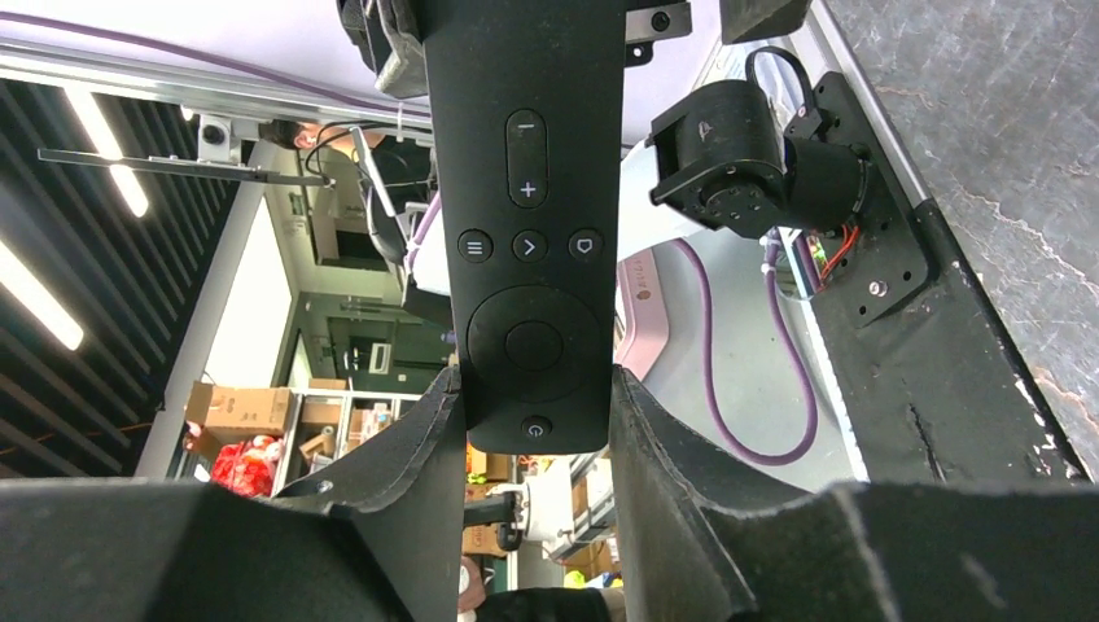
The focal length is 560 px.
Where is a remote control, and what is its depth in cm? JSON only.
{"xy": [524, 55], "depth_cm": 10.7}
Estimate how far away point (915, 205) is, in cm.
35.0
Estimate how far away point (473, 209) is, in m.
0.120
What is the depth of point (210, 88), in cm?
64.3
